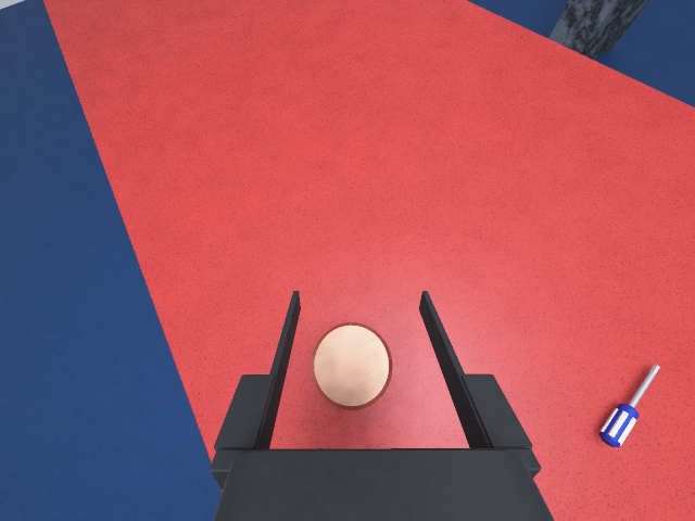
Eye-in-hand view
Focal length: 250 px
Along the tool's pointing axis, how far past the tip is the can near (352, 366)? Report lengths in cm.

3.8cm.

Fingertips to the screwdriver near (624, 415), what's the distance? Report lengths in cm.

29.5cm.

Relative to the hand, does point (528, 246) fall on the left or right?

Right.

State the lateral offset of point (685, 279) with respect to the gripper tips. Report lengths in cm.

39.6cm right.

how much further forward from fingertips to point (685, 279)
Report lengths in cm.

11.5cm.

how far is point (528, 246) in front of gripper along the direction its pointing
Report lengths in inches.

6.5in.

